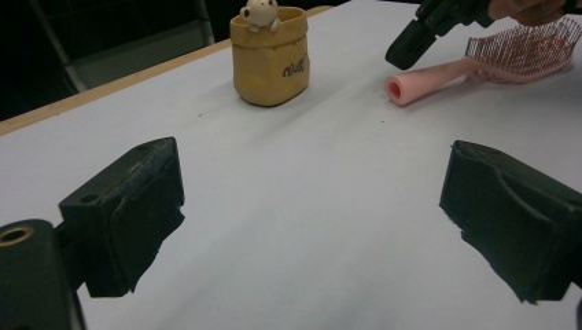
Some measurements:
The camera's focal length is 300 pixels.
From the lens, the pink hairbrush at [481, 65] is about 305 millimetres away.
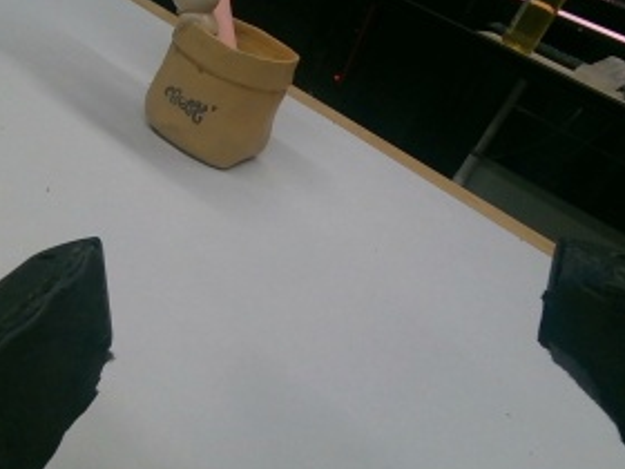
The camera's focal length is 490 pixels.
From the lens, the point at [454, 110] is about 1658 millimetres away.
